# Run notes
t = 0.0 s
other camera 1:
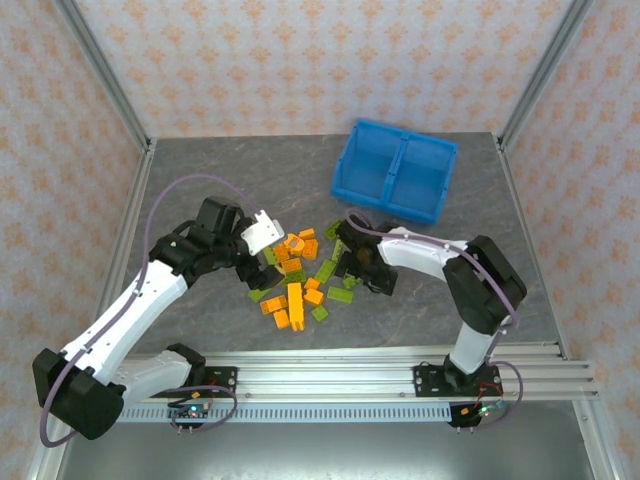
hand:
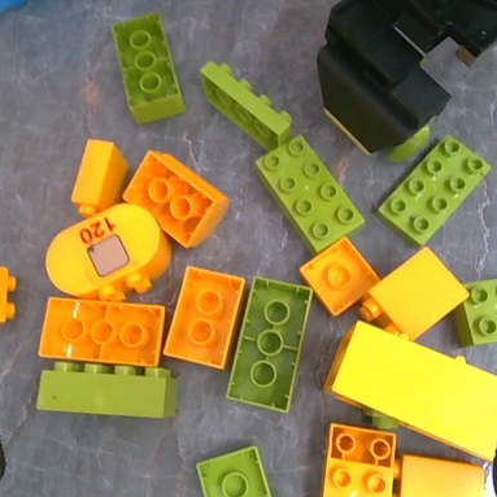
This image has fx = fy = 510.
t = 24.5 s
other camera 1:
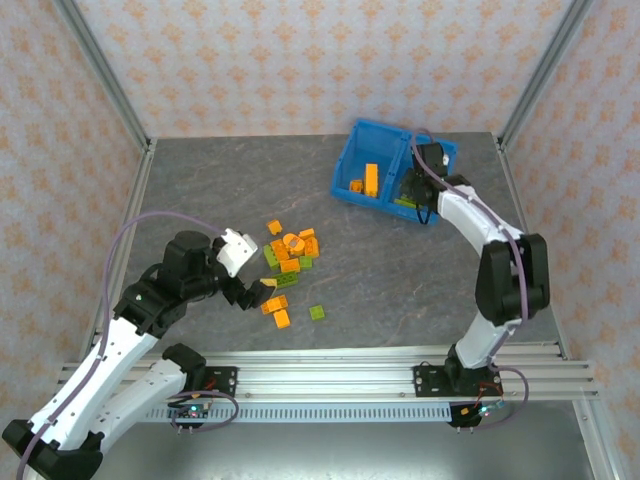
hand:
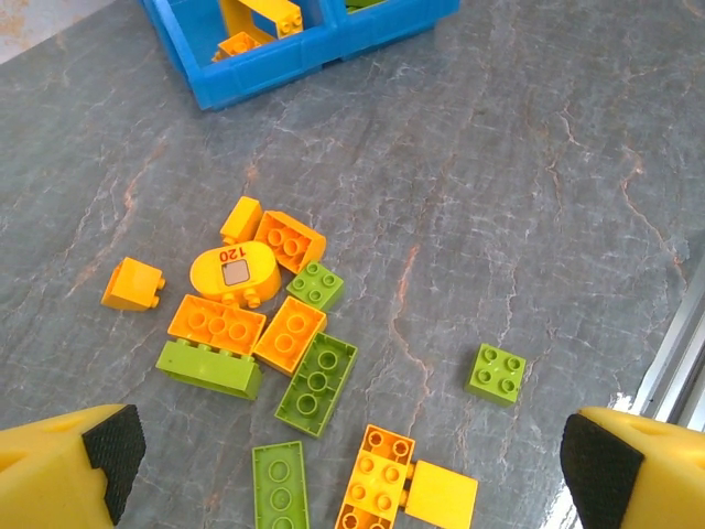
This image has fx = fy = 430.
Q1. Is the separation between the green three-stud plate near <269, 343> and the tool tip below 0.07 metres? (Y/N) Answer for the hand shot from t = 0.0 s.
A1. N

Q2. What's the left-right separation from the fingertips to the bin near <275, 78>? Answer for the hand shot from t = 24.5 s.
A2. About 0.078 metres left, I think.

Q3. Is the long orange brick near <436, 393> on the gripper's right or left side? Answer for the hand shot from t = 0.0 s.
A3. From what I can see, right.

